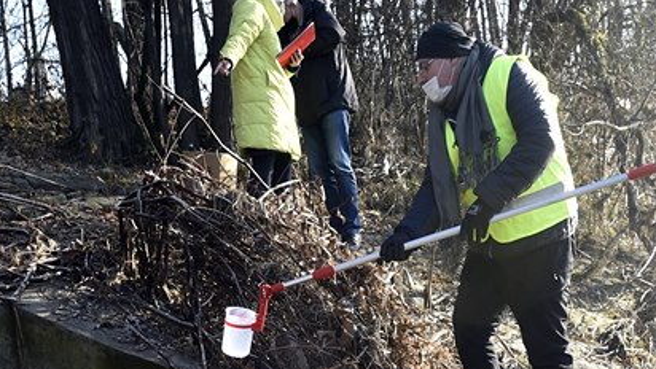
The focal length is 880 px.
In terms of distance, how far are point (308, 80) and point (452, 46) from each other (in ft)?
7.16

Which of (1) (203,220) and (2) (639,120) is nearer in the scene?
(1) (203,220)

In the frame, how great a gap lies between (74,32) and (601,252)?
19.2 feet

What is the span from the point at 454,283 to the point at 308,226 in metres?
3.18

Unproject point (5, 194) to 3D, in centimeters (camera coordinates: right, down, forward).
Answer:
(-240, 9, 662)

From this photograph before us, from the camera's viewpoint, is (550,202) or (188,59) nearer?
(550,202)

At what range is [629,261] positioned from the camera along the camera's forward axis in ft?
29.7

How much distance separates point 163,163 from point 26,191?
10.4 ft

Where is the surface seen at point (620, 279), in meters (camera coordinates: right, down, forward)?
(2.95, 0.96, 8.83)

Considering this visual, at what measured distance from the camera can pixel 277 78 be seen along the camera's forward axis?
5.87m

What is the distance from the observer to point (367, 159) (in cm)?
953

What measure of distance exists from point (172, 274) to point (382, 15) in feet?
18.5

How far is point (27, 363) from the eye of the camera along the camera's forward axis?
498 centimetres

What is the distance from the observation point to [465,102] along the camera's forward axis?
3.98 metres

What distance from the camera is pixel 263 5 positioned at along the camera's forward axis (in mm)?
5821

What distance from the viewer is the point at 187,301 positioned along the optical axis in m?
4.76

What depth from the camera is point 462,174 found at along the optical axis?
412 centimetres

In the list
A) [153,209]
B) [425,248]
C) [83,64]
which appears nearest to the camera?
[153,209]

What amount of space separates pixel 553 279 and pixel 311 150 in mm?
2770

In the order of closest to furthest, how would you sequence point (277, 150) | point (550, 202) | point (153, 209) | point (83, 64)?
point (550, 202)
point (153, 209)
point (277, 150)
point (83, 64)

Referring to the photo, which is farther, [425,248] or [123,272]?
[425,248]

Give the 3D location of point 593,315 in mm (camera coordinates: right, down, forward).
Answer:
(2320, 1153, 7618)

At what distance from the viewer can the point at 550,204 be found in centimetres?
382
